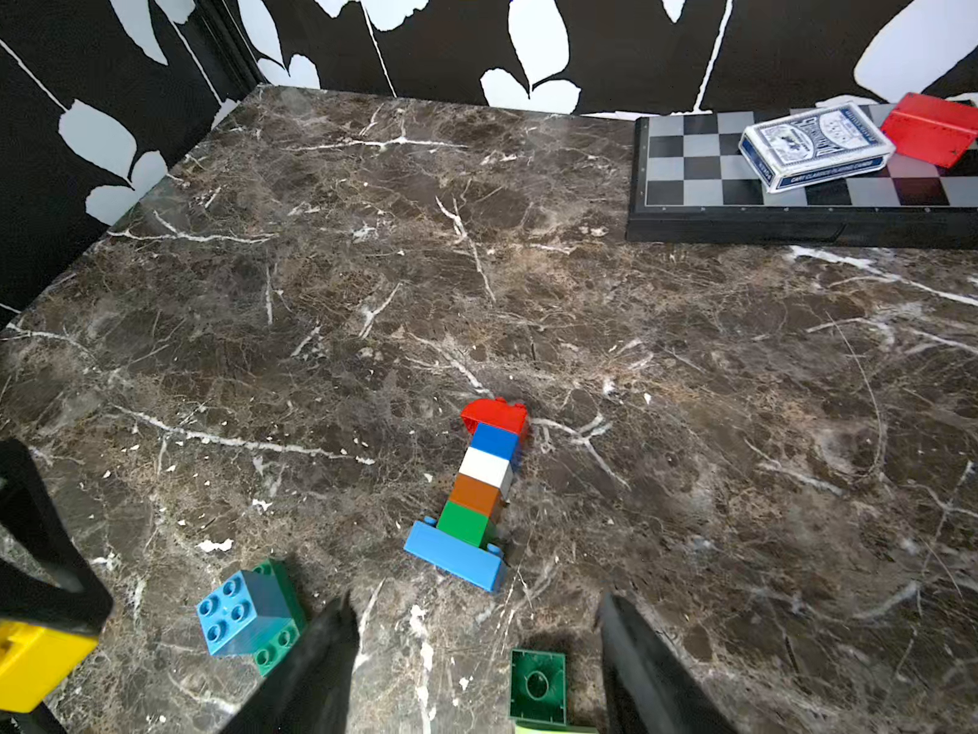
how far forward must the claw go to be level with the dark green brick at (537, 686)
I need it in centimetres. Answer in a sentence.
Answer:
I'd say 7.7 cm.
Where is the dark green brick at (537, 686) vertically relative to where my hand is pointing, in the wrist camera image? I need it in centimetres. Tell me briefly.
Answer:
About 16.9 cm down.
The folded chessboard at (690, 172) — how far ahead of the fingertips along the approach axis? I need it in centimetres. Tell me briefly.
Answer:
About 36.9 cm.
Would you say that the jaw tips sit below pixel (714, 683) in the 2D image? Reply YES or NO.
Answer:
NO.
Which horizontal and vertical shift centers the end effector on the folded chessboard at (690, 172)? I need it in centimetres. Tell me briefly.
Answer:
20.3 cm to the right and 7.6 cm up.
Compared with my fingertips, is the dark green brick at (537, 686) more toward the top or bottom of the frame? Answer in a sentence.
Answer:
The dark green brick at (537, 686) is closer to the bottom edge than the fingertips.
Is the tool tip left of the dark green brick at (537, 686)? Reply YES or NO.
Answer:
YES
